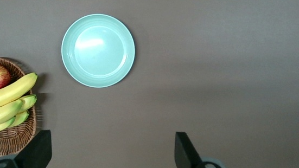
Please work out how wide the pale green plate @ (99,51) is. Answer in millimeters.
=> The true width of the pale green plate @ (99,51) is 200 mm.
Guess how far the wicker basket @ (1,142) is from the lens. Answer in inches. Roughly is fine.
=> Along the camera's viewing axis, the wicker basket @ (1,142) is 24 in out.
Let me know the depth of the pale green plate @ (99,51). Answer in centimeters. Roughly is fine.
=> The range from the camera to the pale green plate @ (99,51) is 58 cm.
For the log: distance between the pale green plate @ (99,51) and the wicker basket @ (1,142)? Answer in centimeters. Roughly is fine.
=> The straight-line distance between the pale green plate @ (99,51) and the wicker basket @ (1,142) is 38 cm.
